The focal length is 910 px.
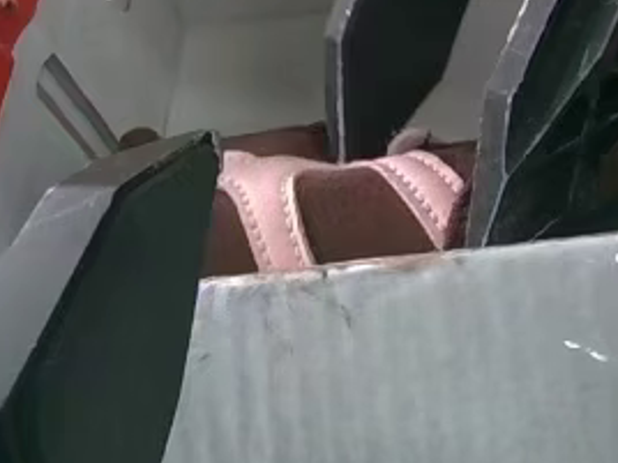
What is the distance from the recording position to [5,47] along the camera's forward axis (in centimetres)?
18.5

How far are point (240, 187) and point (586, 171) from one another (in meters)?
0.06

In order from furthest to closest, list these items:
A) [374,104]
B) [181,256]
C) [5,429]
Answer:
[374,104] → [181,256] → [5,429]

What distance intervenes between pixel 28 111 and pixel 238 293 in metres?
0.09

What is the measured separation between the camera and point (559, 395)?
0.344 ft

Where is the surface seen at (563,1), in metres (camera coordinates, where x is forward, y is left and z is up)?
(0.129, -0.037, 0.034)

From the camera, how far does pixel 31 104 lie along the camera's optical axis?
0.624ft

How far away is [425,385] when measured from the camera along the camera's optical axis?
0.353 ft

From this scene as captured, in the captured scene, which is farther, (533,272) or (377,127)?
(377,127)

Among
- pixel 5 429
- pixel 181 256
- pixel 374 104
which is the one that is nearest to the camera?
pixel 5 429

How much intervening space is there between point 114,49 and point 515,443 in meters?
0.16

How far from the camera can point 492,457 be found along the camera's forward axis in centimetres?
10.4

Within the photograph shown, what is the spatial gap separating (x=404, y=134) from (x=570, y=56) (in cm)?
5.4

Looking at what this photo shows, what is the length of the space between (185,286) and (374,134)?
0.09 m

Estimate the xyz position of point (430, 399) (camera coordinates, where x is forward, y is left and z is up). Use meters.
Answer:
(0.107, -0.014, -0.019)

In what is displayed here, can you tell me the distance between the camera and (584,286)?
0.349 ft

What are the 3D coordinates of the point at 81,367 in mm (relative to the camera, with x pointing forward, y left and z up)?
(72, 16, -10)

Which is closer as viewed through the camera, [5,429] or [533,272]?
[5,429]

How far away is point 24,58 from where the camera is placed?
188 millimetres

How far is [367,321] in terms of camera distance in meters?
0.11

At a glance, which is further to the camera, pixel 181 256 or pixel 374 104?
pixel 374 104

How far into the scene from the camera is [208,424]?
0.11m
